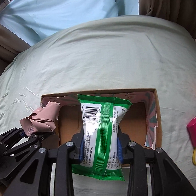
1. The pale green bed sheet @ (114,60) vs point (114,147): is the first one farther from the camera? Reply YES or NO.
YES
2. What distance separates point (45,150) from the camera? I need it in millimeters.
58
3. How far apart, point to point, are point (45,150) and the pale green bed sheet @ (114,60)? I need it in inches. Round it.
13
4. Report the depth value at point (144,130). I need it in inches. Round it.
9
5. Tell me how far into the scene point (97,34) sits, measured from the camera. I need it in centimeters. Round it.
37
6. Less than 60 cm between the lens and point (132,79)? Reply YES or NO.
YES
